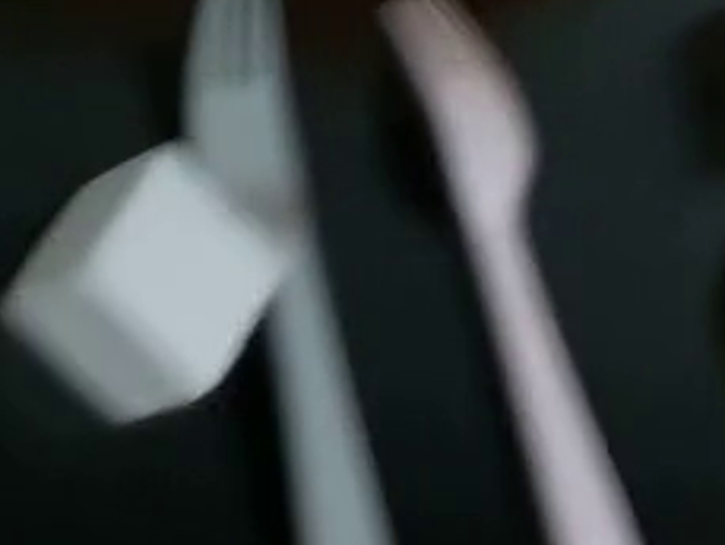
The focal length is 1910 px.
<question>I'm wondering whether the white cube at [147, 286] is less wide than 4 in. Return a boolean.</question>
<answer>true</answer>
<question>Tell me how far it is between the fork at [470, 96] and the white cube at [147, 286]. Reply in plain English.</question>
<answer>Estimated: 5.3 in.</answer>
